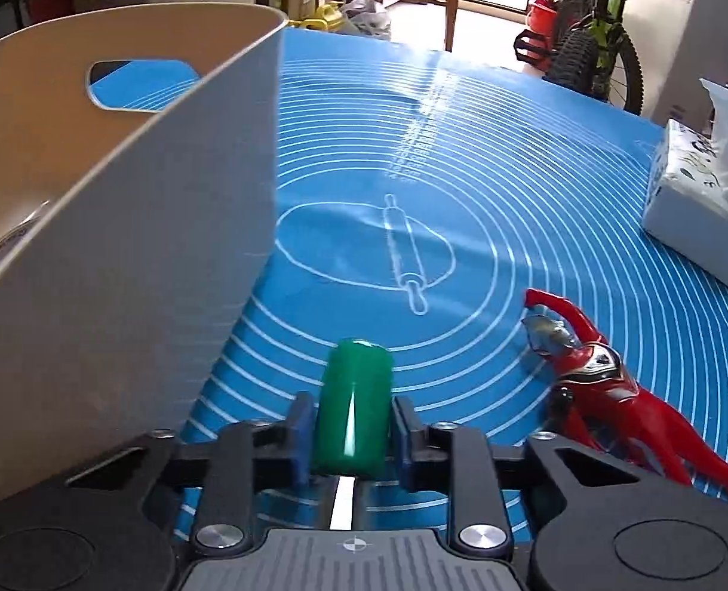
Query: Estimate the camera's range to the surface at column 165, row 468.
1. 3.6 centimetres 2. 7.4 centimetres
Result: 2
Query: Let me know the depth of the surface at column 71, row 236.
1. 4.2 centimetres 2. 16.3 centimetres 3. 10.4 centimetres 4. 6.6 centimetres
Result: 4
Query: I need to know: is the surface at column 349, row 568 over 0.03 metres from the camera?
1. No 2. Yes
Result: 2
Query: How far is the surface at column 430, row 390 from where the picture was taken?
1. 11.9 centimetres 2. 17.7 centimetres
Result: 2
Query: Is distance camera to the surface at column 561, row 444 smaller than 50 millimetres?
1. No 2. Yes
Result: 1
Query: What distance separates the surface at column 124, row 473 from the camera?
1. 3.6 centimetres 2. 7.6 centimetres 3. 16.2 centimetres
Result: 2
